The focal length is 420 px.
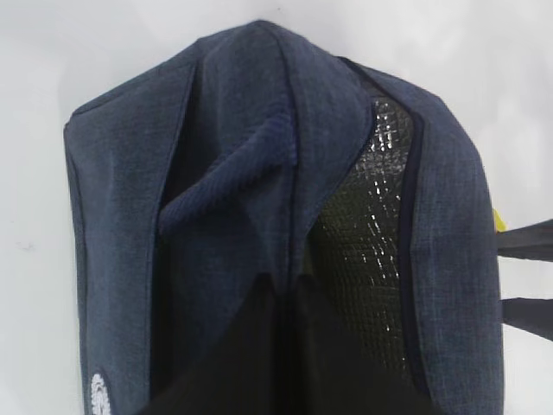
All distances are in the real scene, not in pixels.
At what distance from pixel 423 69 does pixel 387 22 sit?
0.199 ft

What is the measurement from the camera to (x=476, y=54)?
1.533ft

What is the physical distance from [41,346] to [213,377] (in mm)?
277

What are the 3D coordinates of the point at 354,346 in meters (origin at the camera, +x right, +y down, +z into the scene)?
(0.015, 0.029, 0.082)

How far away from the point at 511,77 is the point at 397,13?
0.156 metres

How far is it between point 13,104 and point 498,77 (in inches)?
18.48

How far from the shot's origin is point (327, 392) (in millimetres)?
66

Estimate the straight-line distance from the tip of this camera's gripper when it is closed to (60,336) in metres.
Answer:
0.242

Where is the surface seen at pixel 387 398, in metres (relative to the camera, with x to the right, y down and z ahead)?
(0.017, 0.031, 0.065)

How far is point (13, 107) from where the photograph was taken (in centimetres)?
30.5

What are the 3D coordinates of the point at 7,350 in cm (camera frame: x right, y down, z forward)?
(-17.9, 10.4, 28.5)

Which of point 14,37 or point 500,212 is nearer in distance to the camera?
point 14,37

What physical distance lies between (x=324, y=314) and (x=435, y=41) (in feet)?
1.414

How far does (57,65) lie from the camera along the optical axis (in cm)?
31.9

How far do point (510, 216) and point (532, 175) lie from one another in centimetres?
5.9

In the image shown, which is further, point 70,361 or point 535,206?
point 535,206

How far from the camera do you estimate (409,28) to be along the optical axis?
44.0 centimetres

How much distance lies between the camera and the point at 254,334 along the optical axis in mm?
85

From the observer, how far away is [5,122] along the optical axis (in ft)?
0.991

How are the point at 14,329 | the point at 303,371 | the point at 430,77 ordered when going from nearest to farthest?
the point at 303,371 → the point at 14,329 → the point at 430,77

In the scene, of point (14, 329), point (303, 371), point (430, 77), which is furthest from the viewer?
point (430, 77)

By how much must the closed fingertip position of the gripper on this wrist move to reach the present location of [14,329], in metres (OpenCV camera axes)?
(-0.178, 0.060, 0.167)

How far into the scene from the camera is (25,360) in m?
0.288

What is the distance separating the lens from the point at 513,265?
0.447 m

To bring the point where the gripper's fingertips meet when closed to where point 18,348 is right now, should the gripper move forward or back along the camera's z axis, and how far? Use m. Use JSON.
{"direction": "forward", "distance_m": 0.167}

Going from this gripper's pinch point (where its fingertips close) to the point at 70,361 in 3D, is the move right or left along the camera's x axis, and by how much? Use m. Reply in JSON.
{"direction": "left", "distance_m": 0.145}

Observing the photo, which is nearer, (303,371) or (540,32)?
(303,371)
